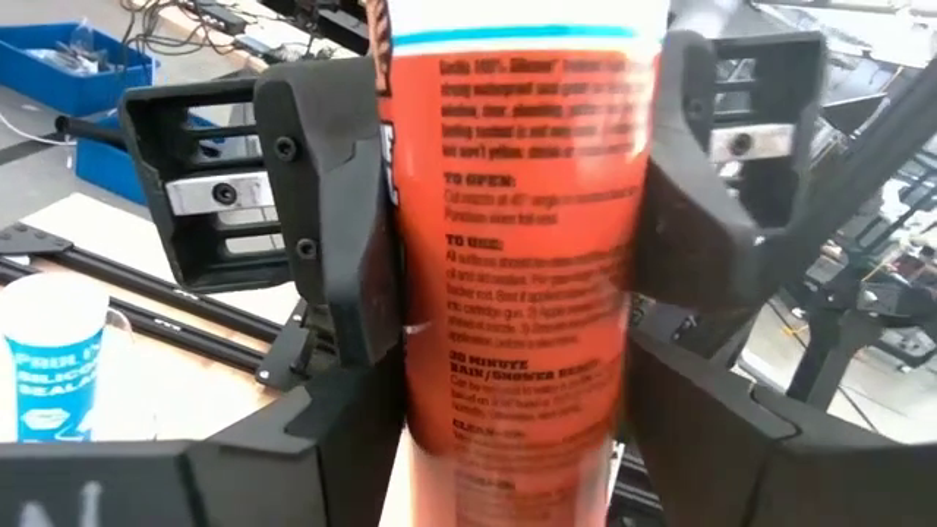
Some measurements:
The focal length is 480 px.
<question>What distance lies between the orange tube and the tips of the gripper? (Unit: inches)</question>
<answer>The fingertips are 2.5 inches from the orange tube.</answer>
